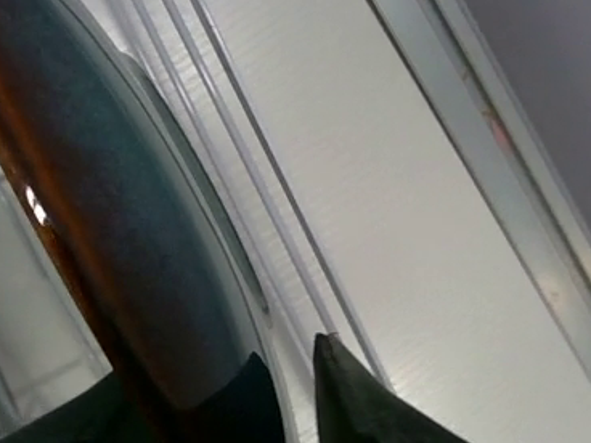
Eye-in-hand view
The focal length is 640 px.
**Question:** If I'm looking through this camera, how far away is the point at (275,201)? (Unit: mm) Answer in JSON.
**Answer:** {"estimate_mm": 313}

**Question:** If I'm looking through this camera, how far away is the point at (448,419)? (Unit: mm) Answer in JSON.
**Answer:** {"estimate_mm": 328}

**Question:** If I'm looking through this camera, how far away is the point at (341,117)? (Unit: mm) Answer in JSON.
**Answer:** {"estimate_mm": 320}

